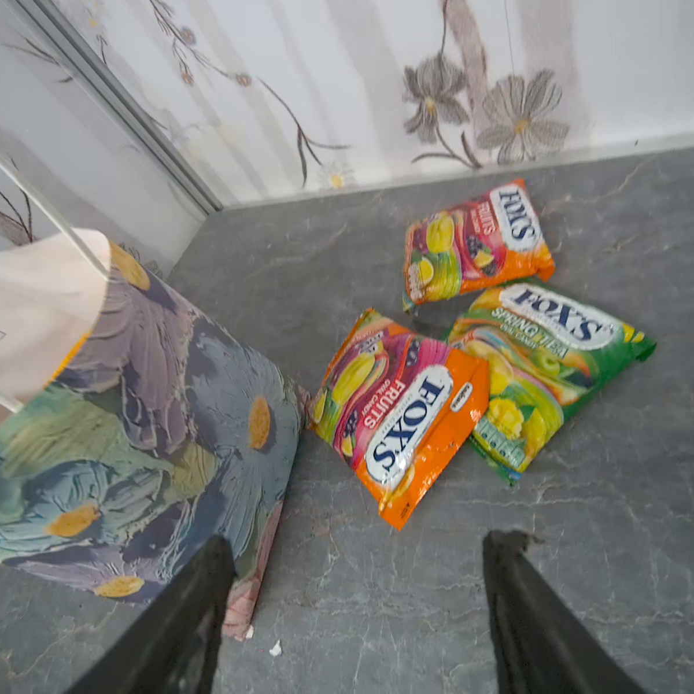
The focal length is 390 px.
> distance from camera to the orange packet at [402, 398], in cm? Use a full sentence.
The estimated depth of the orange packet at [402, 398] from the camera is 32.5 cm.
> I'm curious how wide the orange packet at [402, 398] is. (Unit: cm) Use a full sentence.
The orange packet at [402, 398] has a width of 14.0 cm.
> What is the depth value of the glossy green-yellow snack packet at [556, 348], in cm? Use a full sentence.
The glossy green-yellow snack packet at [556, 348] has a depth from the camera of 30.2 cm.
